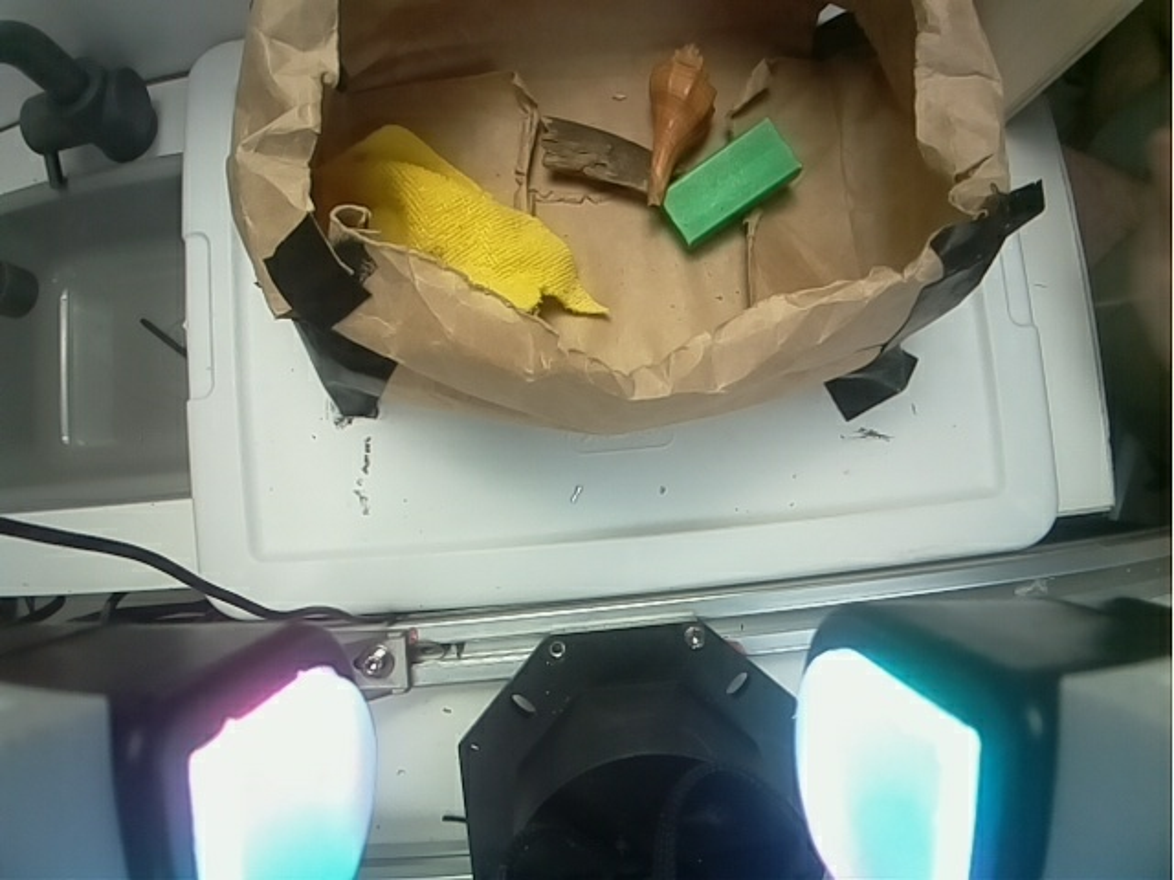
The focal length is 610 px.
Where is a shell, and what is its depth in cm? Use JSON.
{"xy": [677, 101], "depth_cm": 26.3}
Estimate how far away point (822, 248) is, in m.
0.28
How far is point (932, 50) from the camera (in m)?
0.18
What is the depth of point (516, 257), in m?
0.26
